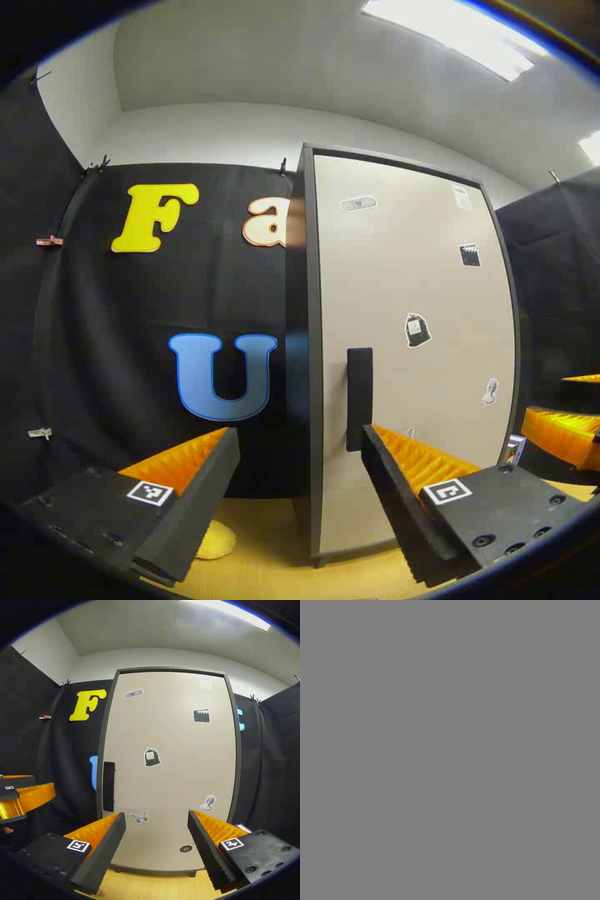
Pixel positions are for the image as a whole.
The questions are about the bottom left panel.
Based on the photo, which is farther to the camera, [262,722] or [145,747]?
[262,722]

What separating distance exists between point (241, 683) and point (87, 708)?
61.41 inches

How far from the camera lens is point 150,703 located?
0.358 metres

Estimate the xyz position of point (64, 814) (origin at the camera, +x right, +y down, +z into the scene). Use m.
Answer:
(-0.646, 0.539, 0.740)

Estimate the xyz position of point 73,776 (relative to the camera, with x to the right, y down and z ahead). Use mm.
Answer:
(-534, 200, 799)

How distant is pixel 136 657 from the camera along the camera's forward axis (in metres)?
1.140

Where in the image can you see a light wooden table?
(145, 887)

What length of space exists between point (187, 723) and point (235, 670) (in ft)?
5.169

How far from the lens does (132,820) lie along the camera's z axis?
0.312 metres

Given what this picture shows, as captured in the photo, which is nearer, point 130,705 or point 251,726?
point 130,705

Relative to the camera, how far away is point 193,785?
0.304 m

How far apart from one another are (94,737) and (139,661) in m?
1.036

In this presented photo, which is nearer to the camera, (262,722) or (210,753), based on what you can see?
(210,753)

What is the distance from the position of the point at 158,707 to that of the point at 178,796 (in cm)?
27.1

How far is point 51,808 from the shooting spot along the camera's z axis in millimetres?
714

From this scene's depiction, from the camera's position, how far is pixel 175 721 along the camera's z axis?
0.337 metres

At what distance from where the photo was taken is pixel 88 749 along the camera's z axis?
0.833 m

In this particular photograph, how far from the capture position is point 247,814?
0.794 meters
